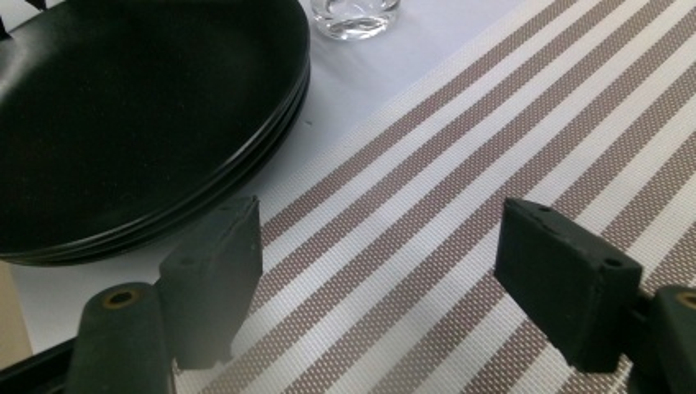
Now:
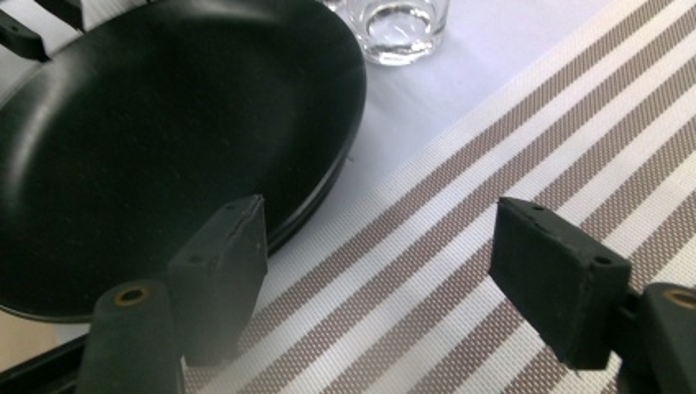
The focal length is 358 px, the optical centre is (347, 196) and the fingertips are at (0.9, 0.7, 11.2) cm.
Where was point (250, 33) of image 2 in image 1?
[208, 12]
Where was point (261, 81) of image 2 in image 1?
[220, 53]
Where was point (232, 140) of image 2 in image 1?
[187, 103]
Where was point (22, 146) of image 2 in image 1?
out of view
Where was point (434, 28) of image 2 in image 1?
[388, 5]
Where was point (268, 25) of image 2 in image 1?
[227, 3]
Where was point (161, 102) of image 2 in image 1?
[123, 75]
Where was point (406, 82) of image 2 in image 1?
[362, 54]
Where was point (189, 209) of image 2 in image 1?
[144, 163]
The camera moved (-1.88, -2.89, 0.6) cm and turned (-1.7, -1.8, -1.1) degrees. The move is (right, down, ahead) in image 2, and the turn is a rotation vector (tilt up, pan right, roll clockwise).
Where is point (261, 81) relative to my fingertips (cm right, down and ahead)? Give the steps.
In image 1: (220, 53)
Lens distortion: small
Corrected for the turn = (220, 53) rotated by (1.7, 1.8, 1.1) degrees = (234, 40)
Disparity in y = 40 − 81 = -41 px
Pixels from centre = 40 − 196 = -156 px
Depth = (focal length × move down − pixels from centre × move ahead) ÷ disparity = (358 × (-2.89) − (-156) × 0.6) ÷ (-41) = (-1034.62 − (-93.6)) ÷ (-41) = -941.02 ÷ (-41) = 23.0 cm
Right of the camera = (x − centre x) × depth ÷ focal length = (261 − 347) × 23.0 ÷ 358 = -5.5 cm
Down from the camera = (y − centre y) × depth ÷ focal length = (81 − 196) × 23.0 ÷ 358 = -7.4 cm
Offset = (right, down, depth) − fingertips = (-5.5, -7.4, 23.0) − (0.9, 0.7, 11.2) = (-6.4, -8.1, 11.8) cm
Is that point where the fingertips would close? no
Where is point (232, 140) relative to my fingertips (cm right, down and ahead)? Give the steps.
In image 1: (187, 103)
Lens distortion: small
Corrected for the turn = (187, 103) rotated by (1.7, 1.8, 1.1) degrees = (201, 90)
Disparity in y = 90 − 140 = -50 px
Pixels from centre = 90 − 196 = -106 px
Depth = (focal length × move down − pixels from centre × move ahead) ÷ disparity = (358 × (-2.89) − (-106) × 0.6) ÷ (-50) = (-1034.62 − (-63.6)) ÷ (-50) = -971.02 ÷ (-50) = 19.4 cm
Right of the camera = (x − centre x) × depth ÷ focal length = (232 − 347) × 19.4 ÷ 358 = -6.2 cm
Down from the camera = (y − centre y) × depth ÷ focal length = (140 − 196) × 19.4 ÷ 358 = -3.0 cm
Offset = (right, down, depth) − fingertips = (-6.2, -3.0, 19.4) − (0.9, 0.7, 11.2) = (-7.1, -3.7, 8.2) cm
Is that point where the fingertips would close? no
